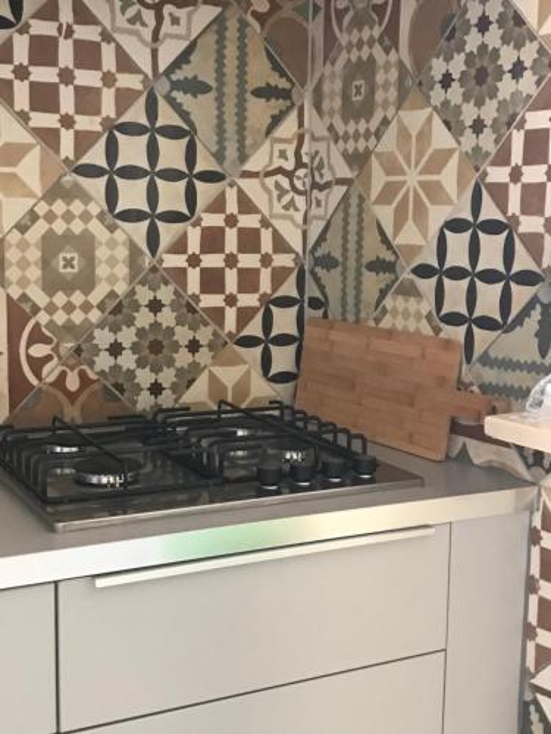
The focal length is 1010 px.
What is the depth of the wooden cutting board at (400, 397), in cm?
187.0
